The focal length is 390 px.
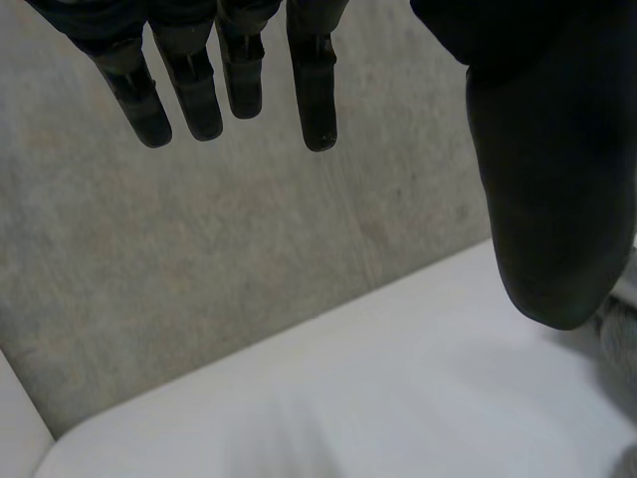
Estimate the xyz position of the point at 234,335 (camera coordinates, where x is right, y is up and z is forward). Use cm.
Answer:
(-14.3, -15.7, 65.9)

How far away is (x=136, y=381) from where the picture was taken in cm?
63.0

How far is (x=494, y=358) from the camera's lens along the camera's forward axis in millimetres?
429

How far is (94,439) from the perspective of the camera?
21.56 inches

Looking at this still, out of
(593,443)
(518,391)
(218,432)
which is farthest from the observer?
(218,432)

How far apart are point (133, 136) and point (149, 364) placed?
36.1 cm

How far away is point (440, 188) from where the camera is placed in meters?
0.722

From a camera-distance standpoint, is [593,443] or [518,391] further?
[518,391]

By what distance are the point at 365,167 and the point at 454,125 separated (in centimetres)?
18.8

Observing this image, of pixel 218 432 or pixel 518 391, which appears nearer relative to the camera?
pixel 518 391

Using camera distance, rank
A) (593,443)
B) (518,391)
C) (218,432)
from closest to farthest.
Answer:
(593,443)
(518,391)
(218,432)

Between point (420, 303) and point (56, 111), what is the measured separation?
1.981ft

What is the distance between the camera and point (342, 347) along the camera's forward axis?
0.560m

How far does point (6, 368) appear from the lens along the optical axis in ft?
1.875

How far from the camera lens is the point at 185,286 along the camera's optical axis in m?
0.629

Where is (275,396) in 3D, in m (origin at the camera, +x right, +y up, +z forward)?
(-0.057, -0.198, 0.500)

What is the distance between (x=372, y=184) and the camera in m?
0.687

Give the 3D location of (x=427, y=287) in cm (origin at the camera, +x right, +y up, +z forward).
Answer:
(18.0, -7.5, 65.0)

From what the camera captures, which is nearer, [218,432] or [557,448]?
[557,448]

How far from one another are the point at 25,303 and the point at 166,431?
294mm

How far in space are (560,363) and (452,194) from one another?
1.329 feet

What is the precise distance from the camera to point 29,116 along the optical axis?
54.4cm

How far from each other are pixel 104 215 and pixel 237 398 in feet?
1.101
